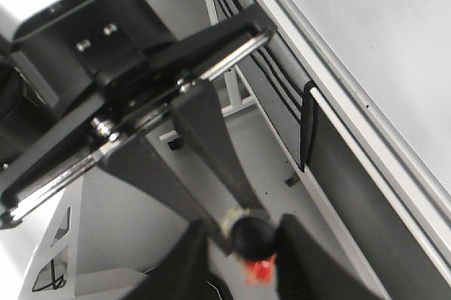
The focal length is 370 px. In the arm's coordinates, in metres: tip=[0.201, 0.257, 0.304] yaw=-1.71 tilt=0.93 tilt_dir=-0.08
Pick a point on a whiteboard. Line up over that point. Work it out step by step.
Whiteboard: pixel (392, 33)
Going straight down, the gripper lands at: (246, 245)
Offset right in the picture ≈ 0.110 m
Offset up in the picture ≈ 0.183 m
Picture right, in the arm's axes = (cos(yaw), sin(yaw)) = (cos(-1.71), sin(-1.71)) = (-0.139, -0.990)
Picture up, in the arm's axes = (-sin(yaw), cos(yaw)) = (0.990, -0.139)
Move = offset right × picture right + offset up × picture up = 0.110 × (-0.139, -0.990) + 0.183 × (0.990, -0.139) = (0.166, -0.134) m
Target = tip + move = (0.201, 0.257) + (0.166, -0.134) = (0.367, 0.123) m
Distance to move = √(0.166² + (-0.134)²) = 0.213 m
Lined up before the move (within 0.02 m)? 0.213 ≥ 0.02, so no
